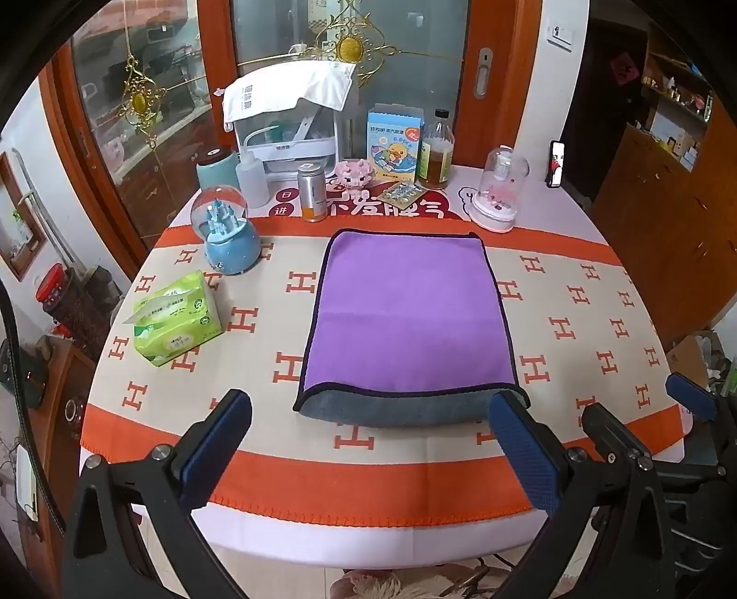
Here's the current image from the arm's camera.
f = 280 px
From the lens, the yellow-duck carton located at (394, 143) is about 56.3 cm away.
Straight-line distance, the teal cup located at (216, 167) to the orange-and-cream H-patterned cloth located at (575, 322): 77.6 cm.
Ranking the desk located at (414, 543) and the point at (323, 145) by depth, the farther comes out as the point at (323, 145).
